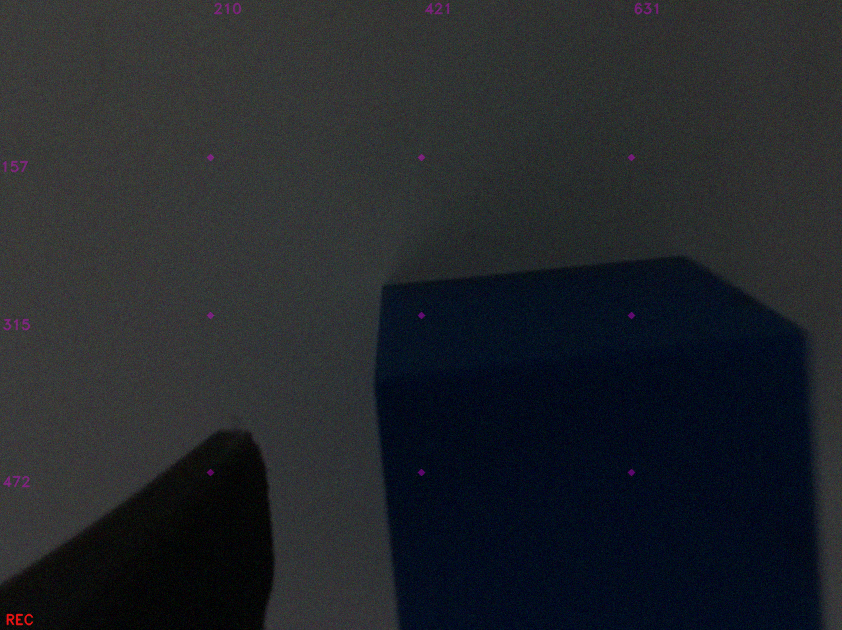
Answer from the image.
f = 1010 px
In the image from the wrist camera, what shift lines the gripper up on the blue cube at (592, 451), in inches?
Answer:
0.0 inches to the right, 0.4 inches up
